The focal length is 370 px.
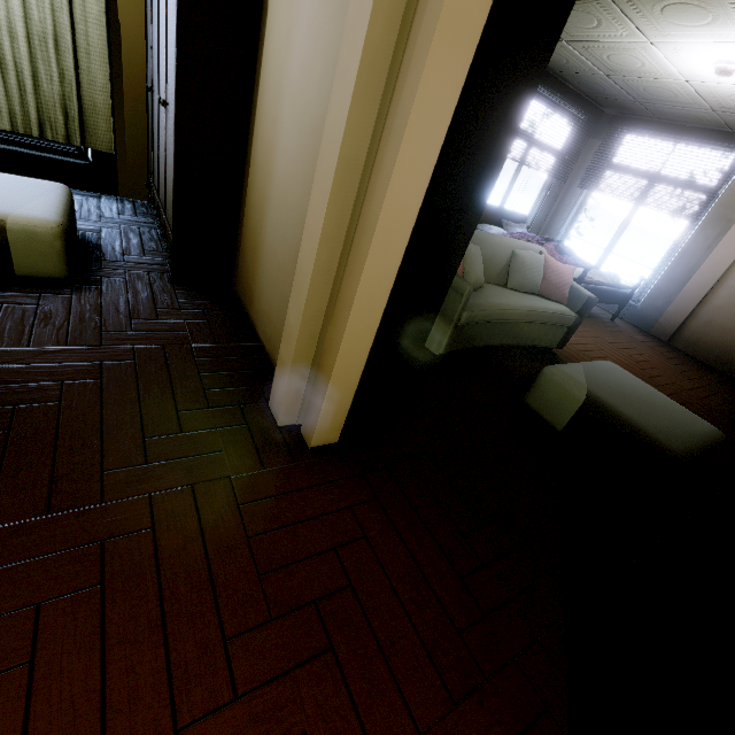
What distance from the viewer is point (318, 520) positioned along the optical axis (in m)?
1.47

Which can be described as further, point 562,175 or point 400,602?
point 562,175

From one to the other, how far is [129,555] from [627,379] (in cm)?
317

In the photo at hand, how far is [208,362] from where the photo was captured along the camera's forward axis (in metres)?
2.08

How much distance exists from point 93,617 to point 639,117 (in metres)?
8.61

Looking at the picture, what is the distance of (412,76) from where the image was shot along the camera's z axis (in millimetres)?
1040

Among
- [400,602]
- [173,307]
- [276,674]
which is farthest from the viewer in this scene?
[173,307]

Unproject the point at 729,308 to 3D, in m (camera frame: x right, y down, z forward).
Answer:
(5.19, -0.85, 5.26)

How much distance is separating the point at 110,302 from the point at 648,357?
5865 mm

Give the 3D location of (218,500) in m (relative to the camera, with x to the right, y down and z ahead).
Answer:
(-0.57, 0.51, 1.41)

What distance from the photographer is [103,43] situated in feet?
10.3

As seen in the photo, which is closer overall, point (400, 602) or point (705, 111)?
point (400, 602)

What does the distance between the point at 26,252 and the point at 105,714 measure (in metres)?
2.31

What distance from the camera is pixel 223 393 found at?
6.26ft

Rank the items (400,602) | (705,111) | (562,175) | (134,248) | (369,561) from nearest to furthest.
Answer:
(400,602) → (369,561) → (134,248) → (705,111) → (562,175)

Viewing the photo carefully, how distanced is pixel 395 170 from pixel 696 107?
6092 millimetres

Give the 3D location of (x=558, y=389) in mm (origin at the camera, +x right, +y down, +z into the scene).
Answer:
(1286, 151, 2471)

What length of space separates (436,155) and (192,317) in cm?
188

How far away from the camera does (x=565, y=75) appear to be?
5238 millimetres

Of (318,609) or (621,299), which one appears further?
(621,299)

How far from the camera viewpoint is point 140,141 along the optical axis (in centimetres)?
373

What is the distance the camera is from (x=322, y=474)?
5.45ft

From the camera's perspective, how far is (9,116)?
10.2 feet
